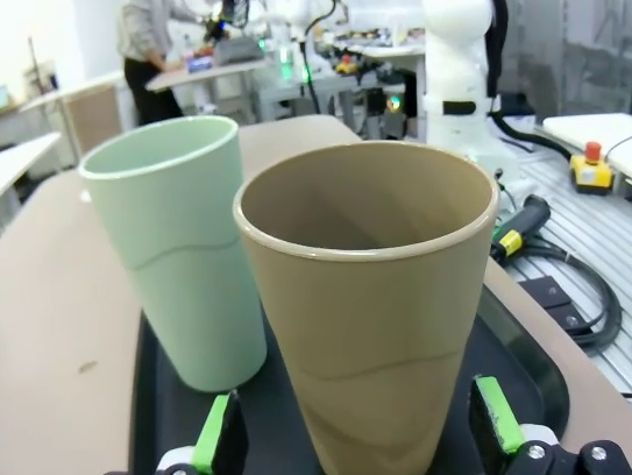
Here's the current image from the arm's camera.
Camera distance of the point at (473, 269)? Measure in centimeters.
11.6

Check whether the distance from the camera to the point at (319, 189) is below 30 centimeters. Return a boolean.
true

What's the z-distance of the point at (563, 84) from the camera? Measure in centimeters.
299.5

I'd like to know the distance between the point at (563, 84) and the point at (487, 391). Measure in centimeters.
377.2

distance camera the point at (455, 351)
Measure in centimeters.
13.5

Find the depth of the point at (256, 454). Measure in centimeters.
22.0

